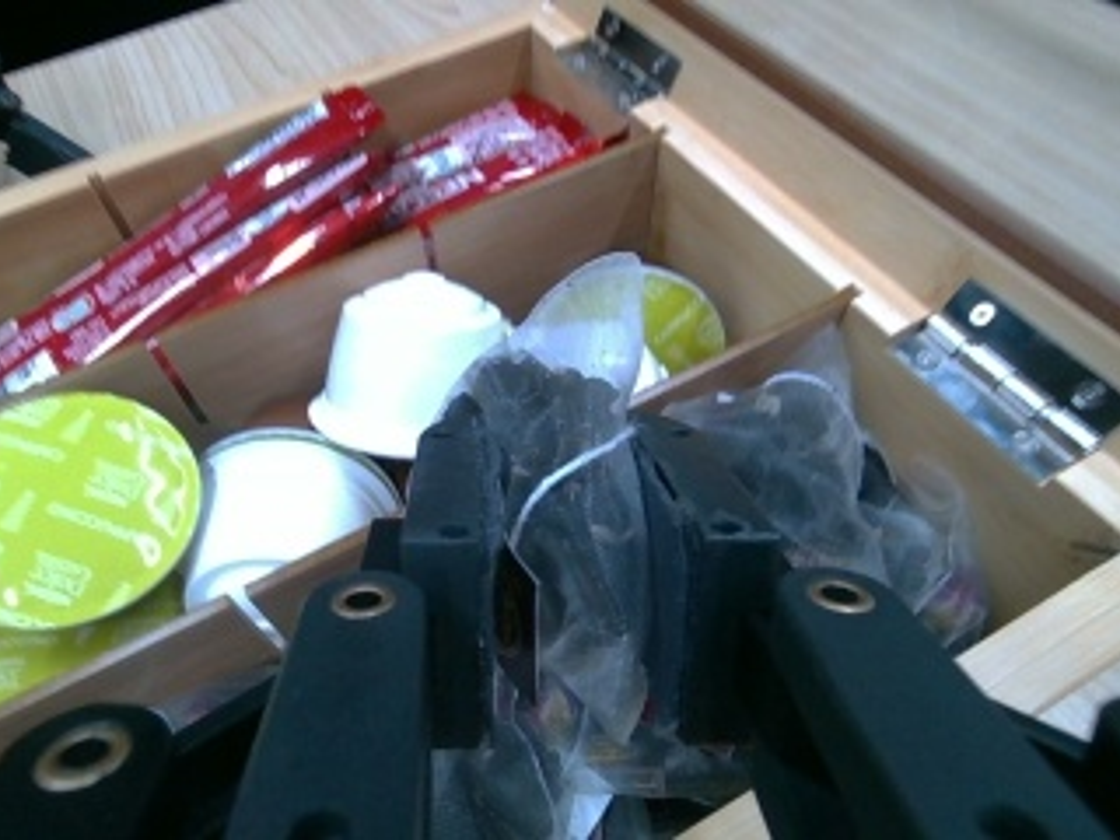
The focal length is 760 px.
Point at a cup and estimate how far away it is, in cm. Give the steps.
Location: (414, 330)
Endpoints: (334, 438), (451, 285)
Apparent span = √((451 - 334)² + (438 - 285)²) = 193 px
Actual span ≈ 4.3 cm
Depth = focal length · actual span / apparent span = 760 · 4.3 / 193 = 16.9 cm
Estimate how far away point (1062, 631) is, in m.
0.119
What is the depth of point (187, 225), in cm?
21.0
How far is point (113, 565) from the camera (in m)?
0.150
